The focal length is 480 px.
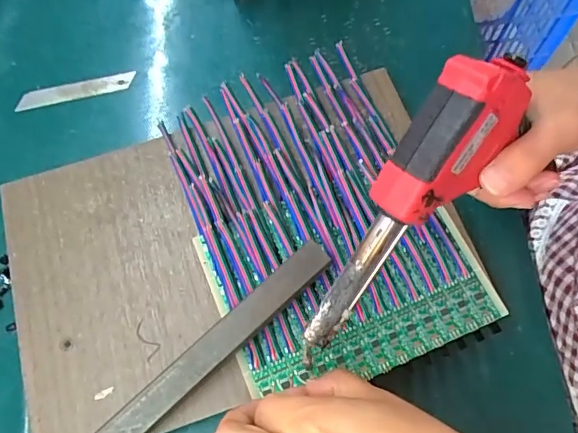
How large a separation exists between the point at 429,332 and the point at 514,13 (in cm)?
92.2

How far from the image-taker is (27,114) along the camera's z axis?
0.410 meters

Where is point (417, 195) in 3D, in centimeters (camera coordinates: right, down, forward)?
(6.2, -1.0, 23.0)

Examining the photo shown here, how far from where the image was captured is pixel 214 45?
0.431 meters

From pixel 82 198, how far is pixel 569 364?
0.376m

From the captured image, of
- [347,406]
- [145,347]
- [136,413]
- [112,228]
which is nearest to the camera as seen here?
[347,406]

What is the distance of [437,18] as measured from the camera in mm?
437

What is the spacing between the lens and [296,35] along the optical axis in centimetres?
43.4

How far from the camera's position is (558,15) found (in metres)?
0.986

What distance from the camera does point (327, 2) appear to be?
1.462 ft

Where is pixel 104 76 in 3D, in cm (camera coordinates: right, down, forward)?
(-16.0, -12.2, 42.2)

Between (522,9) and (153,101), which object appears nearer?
(153,101)

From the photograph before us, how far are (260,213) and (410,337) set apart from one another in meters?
0.126

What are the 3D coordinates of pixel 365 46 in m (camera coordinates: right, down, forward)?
(0.067, -0.150, 0.423)

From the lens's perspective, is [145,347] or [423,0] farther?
[423,0]

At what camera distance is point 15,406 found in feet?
1.061

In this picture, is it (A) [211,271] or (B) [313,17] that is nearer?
(A) [211,271]

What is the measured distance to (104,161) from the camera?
35.5cm

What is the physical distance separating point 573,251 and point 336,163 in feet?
0.652

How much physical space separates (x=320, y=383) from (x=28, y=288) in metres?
0.206

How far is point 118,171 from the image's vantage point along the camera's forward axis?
0.353 m

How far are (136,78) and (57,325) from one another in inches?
8.75

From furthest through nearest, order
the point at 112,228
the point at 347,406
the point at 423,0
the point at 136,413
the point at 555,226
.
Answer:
the point at 423,0, the point at 555,226, the point at 112,228, the point at 136,413, the point at 347,406
